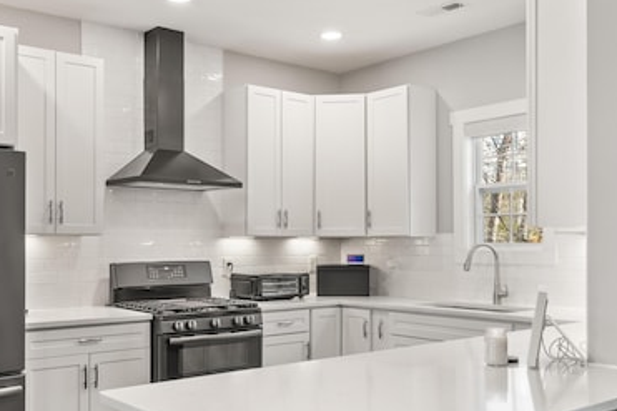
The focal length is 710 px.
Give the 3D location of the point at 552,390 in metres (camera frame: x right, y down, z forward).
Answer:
(0.69, 0.52, 2.03)

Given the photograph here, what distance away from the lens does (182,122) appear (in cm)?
480

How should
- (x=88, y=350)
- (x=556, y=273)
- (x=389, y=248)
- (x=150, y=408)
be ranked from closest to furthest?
(x=150, y=408)
(x=88, y=350)
(x=556, y=273)
(x=389, y=248)

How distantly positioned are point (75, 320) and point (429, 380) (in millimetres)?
2319

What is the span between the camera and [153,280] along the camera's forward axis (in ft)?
15.4

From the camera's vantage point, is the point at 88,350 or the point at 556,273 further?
the point at 556,273

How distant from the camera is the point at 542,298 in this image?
2.32 metres

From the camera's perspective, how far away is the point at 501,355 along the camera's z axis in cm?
241

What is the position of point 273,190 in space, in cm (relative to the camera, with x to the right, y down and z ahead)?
(-26, -10, 516)

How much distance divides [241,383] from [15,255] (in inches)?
74.0

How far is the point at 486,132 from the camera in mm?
5001

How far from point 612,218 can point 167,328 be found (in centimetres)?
257

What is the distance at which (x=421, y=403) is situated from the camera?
1818 millimetres

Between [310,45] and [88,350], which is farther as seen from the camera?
[310,45]

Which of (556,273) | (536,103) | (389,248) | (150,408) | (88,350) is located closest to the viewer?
(150,408)

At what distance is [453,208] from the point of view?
16.9ft

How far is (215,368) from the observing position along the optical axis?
13.9 feet

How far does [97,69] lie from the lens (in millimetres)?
4332

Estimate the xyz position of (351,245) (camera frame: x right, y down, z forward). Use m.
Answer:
(0.35, 0.33, 5.86)

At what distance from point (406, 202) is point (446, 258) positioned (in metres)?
0.52

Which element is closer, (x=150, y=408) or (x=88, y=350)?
(x=150, y=408)

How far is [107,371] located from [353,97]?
106 inches

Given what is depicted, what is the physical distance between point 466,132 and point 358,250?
1.32m
